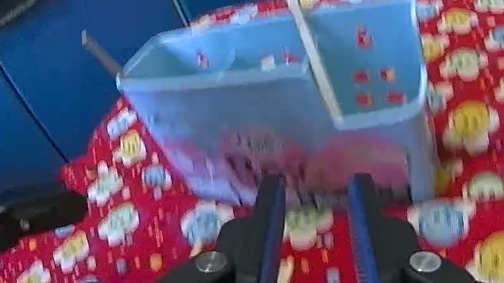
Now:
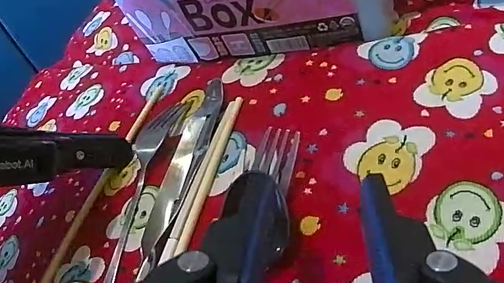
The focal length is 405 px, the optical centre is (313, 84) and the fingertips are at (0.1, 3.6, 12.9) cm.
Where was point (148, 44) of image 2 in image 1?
[187, 176]
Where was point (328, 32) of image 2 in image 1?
[379, 197]
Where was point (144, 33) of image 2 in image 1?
[184, 169]
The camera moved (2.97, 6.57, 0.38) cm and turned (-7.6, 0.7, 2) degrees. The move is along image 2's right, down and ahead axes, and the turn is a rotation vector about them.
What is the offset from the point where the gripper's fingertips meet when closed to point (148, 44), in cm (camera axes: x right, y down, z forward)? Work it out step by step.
Same point in image 1: (187, 176)
Lens distortion: too large to triangulate
Depth: about 28.6 cm
Right of the camera: about -12.4 cm
Down from the camera: about -3.0 cm
From the fingertips = (right, down, depth) - fingertips = (-12.4, -3.0, 28.6) - (0.1, 3.6, 12.9) = (-12.5, -6.6, 15.7) cm
Between the fingers? no
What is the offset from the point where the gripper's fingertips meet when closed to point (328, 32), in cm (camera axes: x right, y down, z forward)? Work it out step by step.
Same point in image 1: (379, 197)
Lens distortion: small
With the camera's turn undone = (379, 197) rotated by (7.6, -0.7, -2) degrees = (375, 139)
Disparity in y = 139 - 32 = 107 px
Pixels from centre = 139 - 84 = 55 px
Depth = (focal length * move down - pixels from centre * move ahead) / disparity = (405 * 6.57 - 55 * 0.38) / 107 = (2660.85 - 20.9) / 107 = 2639.95 / 107 = 24.7 cm
Right of the camera = (x - centre x) * depth / focal length = (328 - 313) * 24.7 / 405 = 0.9 cm
Down from the camera = (y - centre y) * depth / focal length = (32 - 84) * 24.7 / 405 = -3.2 cm
From the fingertips = (right, down, depth) - fingertips = (0.9, -3.2, 24.7) - (0.1, 3.6, 12.9) = (0.8, -6.8, 11.8) cm
Between the fingers? no
